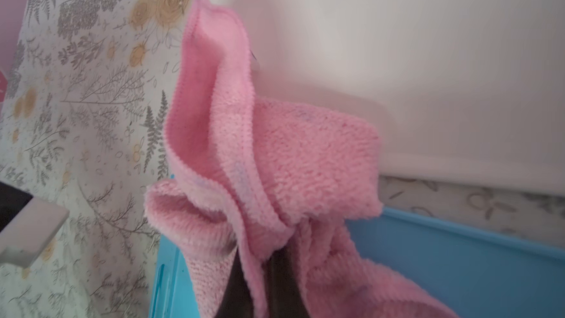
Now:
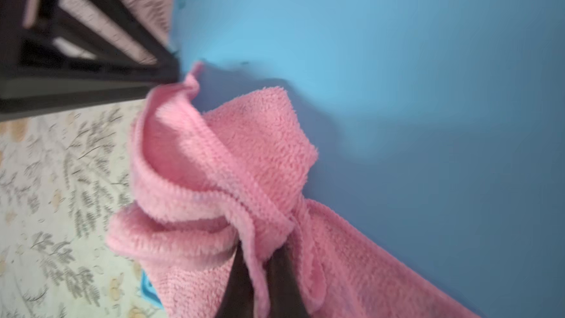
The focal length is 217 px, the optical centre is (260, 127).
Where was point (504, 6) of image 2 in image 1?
out of view
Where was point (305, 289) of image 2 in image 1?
moved
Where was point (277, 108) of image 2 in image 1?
moved
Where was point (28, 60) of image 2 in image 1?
moved
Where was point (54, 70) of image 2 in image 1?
moved
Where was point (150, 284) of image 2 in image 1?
out of view
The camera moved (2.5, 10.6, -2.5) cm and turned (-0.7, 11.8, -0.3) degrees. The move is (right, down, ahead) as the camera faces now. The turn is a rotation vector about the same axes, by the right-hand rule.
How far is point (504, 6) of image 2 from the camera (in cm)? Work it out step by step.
Match in image 1: out of view, so can't triangulate
Depth by eye: about 9.6 cm
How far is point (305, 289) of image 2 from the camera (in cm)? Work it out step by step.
Match in image 1: it moved, so can't triangulate
Depth by eye: about 8.0 cm
